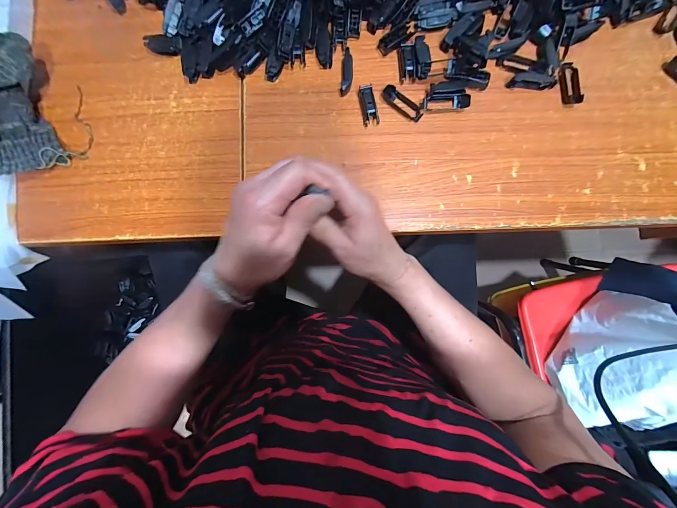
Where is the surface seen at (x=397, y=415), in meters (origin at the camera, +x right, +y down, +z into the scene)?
(0.049, 0.133, 0.242)

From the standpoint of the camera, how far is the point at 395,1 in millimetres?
367

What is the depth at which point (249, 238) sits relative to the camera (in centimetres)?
22.8

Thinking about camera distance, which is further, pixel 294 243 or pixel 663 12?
pixel 663 12

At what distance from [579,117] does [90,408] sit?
614 mm

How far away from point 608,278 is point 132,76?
0.826m

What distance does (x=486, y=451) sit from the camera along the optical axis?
0.741ft

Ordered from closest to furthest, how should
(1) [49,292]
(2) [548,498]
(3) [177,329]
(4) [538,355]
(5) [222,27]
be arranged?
(2) [548,498], (3) [177,329], (5) [222,27], (4) [538,355], (1) [49,292]

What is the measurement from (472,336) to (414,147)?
230 mm

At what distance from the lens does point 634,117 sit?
37.1 cm

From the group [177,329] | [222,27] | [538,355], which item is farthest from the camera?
[538,355]

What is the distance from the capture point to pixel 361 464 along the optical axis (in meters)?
0.208

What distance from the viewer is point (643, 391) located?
0.394m

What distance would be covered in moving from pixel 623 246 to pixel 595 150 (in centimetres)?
80.5

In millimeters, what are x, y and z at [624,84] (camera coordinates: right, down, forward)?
(363, -215, 373)

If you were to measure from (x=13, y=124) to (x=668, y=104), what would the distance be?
0.788m

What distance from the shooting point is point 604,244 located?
917 millimetres

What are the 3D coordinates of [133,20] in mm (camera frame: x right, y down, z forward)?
(-262, -299, 376)

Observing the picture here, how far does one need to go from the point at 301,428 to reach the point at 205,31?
1.452 ft

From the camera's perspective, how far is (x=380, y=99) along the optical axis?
0.370 metres

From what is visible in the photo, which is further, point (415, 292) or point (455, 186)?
point (455, 186)

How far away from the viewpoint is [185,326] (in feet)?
0.857
